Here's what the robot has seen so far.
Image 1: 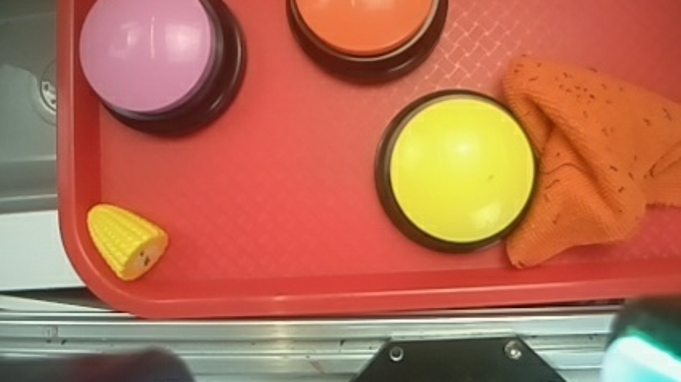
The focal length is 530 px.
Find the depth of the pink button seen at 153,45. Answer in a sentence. The estimated depth of the pink button seen at 153,45 from the camera is 26.1 centimetres.
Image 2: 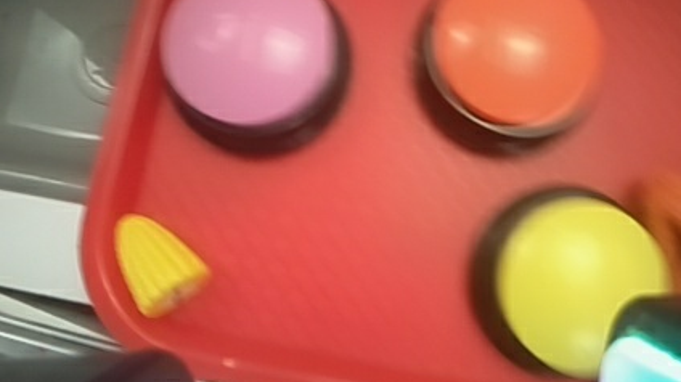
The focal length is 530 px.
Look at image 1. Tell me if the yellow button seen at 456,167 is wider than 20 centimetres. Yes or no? No.
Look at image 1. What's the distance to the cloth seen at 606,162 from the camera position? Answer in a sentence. As far as I can tell, the cloth seen at 606,162 is 27.3 centimetres from the camera.
